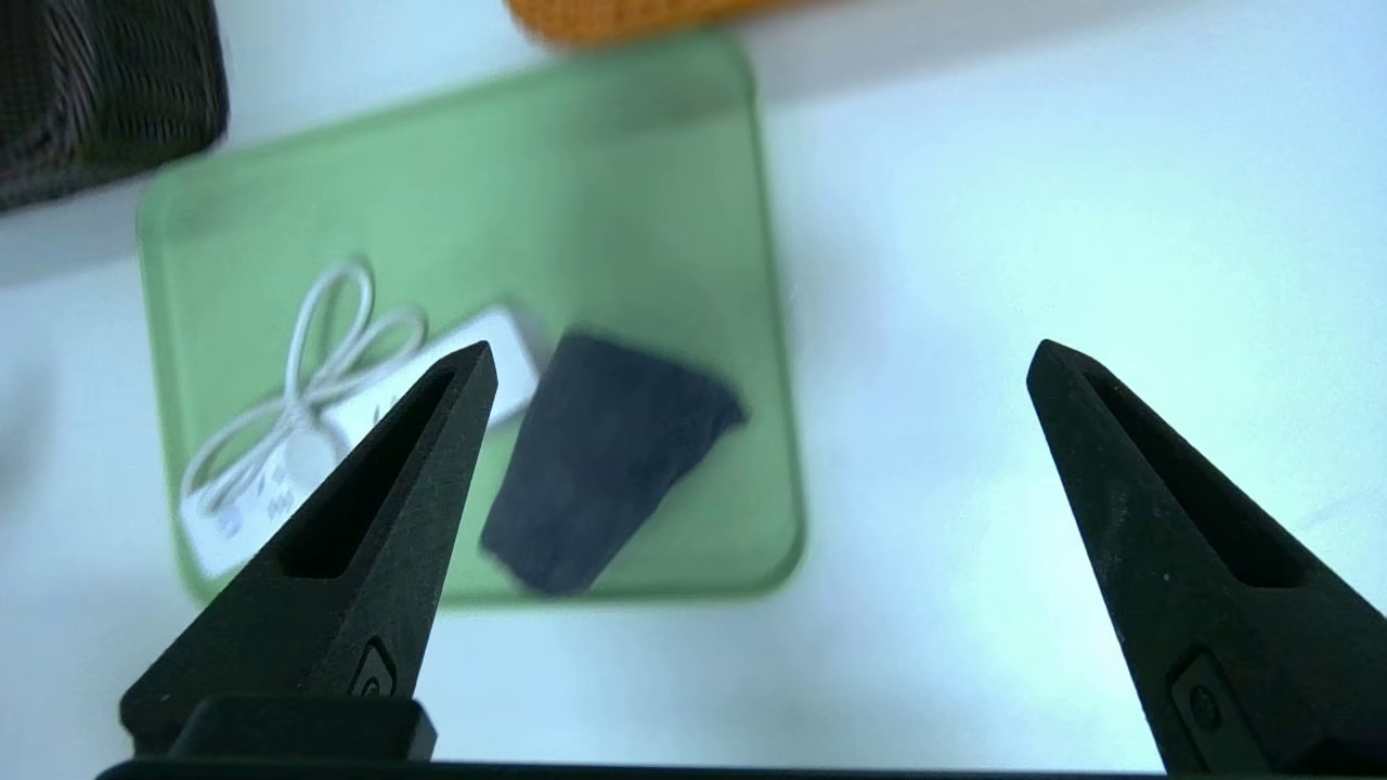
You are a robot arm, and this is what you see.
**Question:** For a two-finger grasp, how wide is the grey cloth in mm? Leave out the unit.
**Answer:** 74

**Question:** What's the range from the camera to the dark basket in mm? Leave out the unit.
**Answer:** 326

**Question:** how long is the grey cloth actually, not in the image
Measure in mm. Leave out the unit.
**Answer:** 117

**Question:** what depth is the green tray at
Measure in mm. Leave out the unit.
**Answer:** 355

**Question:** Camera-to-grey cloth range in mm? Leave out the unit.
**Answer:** 294

